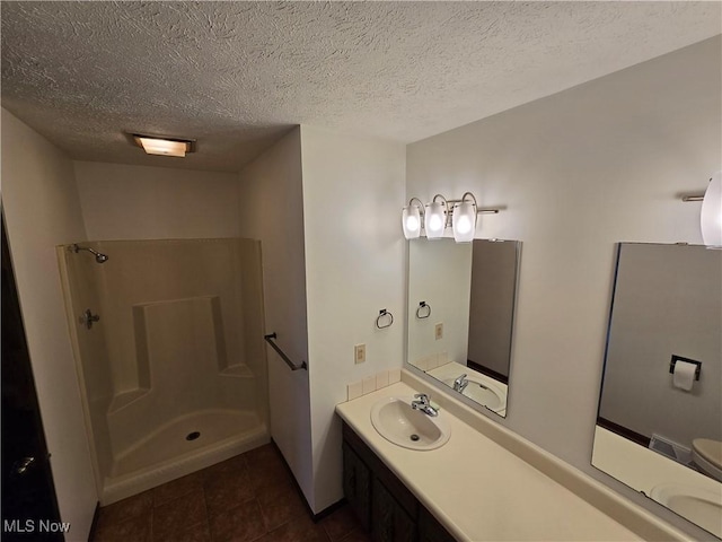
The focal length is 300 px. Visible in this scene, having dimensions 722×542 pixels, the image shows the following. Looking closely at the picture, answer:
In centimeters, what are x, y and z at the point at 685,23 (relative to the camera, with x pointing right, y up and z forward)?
(84, 64, 79)

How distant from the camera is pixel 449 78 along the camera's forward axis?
42.5 inches

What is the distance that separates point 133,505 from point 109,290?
1.58 meters

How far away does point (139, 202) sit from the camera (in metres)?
2.46

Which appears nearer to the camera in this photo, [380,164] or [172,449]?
[380,164]

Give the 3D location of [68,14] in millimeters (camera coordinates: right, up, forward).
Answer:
(-680, 596, 707)

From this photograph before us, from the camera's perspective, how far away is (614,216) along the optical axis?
1065 millimetres

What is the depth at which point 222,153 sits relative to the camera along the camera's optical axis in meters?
2.04

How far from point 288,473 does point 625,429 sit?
2135mm

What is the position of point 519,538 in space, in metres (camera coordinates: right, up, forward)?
(0.55, -0.92, 1.05)

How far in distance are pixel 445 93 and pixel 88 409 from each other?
8.80ft

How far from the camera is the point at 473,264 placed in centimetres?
162

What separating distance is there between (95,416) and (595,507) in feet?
9.28

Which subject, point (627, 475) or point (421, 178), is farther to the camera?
point (421, 178)

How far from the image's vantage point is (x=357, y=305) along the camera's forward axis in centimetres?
186

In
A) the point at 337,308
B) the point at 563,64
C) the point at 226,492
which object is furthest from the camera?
the point at 226,492

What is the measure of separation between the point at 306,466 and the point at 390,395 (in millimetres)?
715

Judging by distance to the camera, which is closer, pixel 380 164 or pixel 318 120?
pixel 318 120

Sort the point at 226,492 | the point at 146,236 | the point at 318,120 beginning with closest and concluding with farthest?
the point at 318,120, the point at 226,492, the point at 146,236

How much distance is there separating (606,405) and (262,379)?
93.4 inches

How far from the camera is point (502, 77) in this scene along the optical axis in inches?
42.4

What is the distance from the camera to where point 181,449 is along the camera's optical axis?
97.9 inches

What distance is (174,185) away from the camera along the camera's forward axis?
8.42ft
